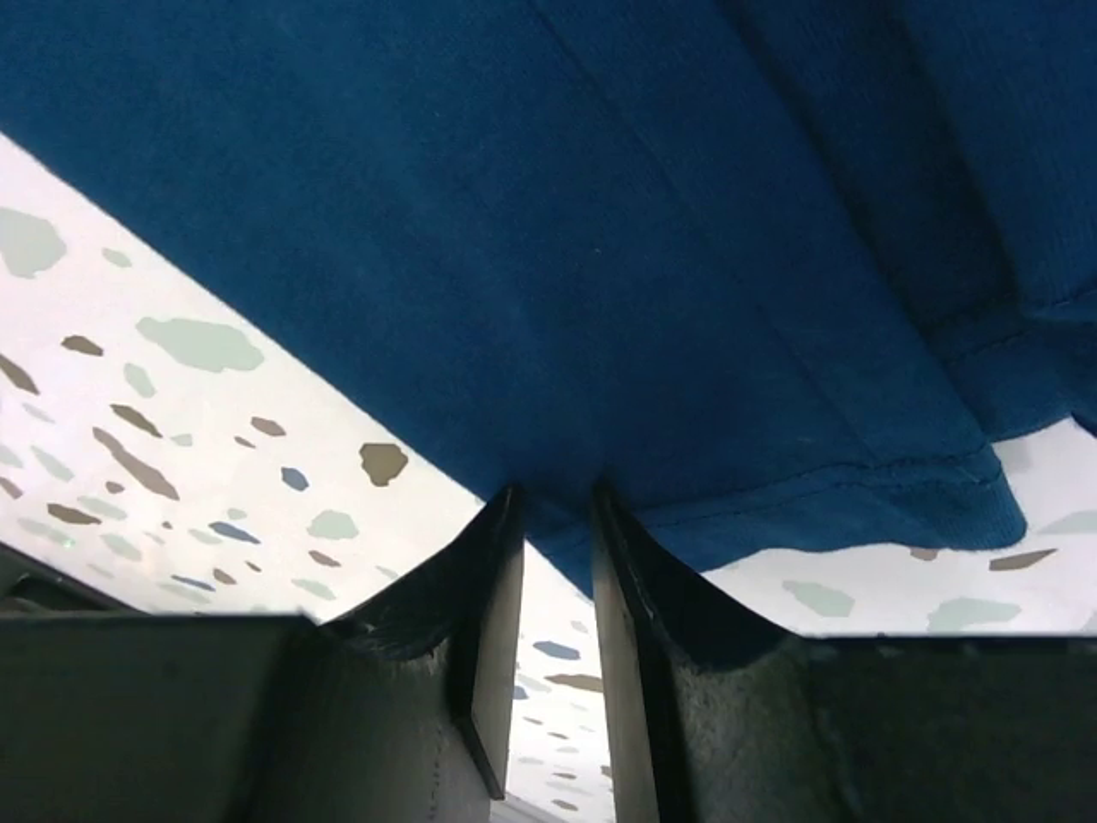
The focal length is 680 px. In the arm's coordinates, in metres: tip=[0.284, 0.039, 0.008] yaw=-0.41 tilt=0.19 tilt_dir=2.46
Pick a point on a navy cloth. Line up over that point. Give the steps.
Navy cloth: at (744, 261)
Going straight down, the gripper lands at: (557, 497)
Gap right in the picture ≈ 0.029 m
Gap up in the picture ≈ 0.065 m
Picture right, in the arm's axes = (cos(yaw), sin(yaw)) = (cos(-0.41), sin(-0.41)) = (0.917, -0.399)
Picture up, in the arm's axes = (-sin(yaw), cos(yaw)) = (0.399, 0.917)
Move = gap right × picture right + gap up × picture up = 0.029 × (0.917, -0.399) + 0.065 × (0.399, 0.917) = (0.053, 0.048) m
Goal = tip + move = (0.284, 0.039) + (0.053, 0.048) = (0.337, 0.087) m
Distance to move = √(0.053² + 0.048²) = 0.072 m
Lined up already (within 0.02 m)? 0.072 ≥ 0.02, so no
